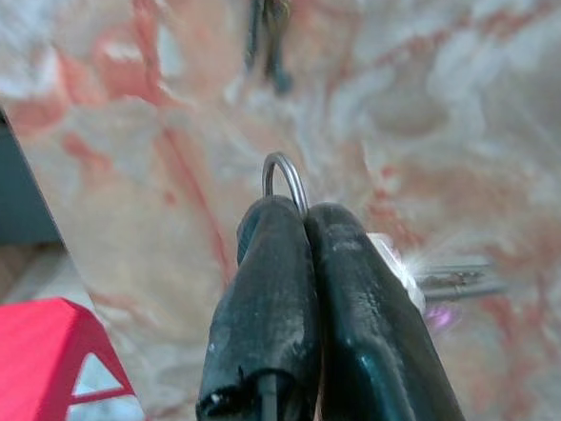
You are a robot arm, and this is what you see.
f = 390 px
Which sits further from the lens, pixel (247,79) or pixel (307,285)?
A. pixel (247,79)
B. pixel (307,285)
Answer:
A.
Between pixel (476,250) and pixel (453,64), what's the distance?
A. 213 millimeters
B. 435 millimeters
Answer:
A.
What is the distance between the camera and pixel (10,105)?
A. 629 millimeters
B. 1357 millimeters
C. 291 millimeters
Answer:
C.
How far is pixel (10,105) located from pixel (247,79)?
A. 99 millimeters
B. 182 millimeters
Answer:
B.
